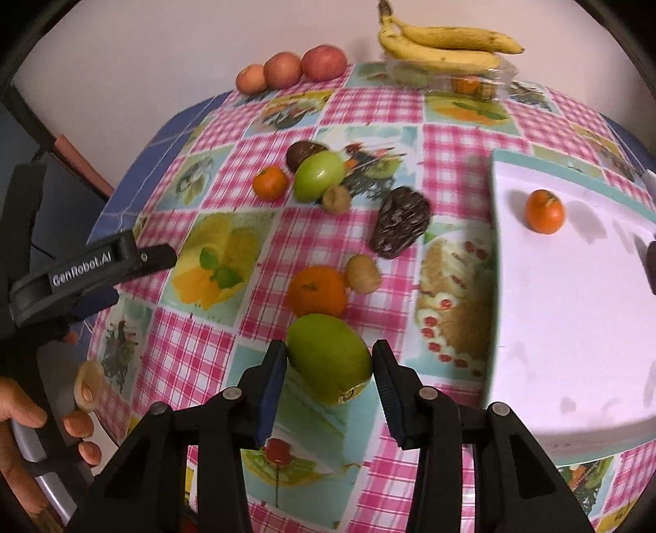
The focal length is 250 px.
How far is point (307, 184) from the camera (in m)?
0.202
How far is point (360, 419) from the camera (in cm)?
14.5
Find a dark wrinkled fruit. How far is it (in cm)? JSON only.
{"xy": [401, 222], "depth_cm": 16.5}
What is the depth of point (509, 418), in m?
0.058
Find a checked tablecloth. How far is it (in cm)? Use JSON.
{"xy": [381, 111], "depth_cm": 24.8}
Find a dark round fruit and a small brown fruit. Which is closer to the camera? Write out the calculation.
Dark round fruit: at (301, 154), depth ≈ 21.7 cm
Small brown fruit: at (362, 274), depth ≈ 16.1 cm
Compare the depths: 16.1 < 21.7
Closer to the camera: small brown fruit
